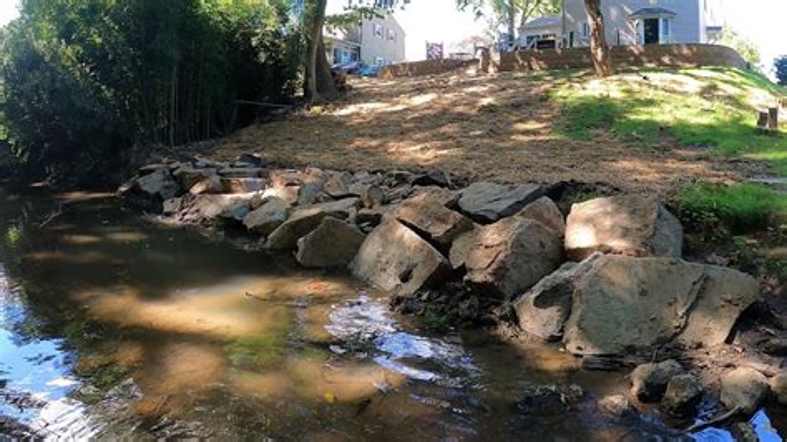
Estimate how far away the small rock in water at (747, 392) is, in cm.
430.3
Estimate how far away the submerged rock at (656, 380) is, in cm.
445.3
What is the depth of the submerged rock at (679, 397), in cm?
427.7
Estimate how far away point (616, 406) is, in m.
4.36
